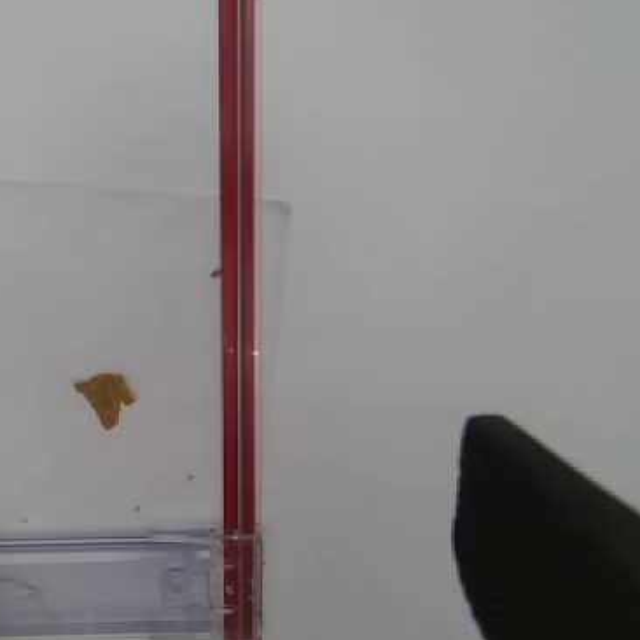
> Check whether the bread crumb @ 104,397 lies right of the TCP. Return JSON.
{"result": false}
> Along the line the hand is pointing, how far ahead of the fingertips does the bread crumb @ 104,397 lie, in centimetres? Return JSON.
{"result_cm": 13.3}
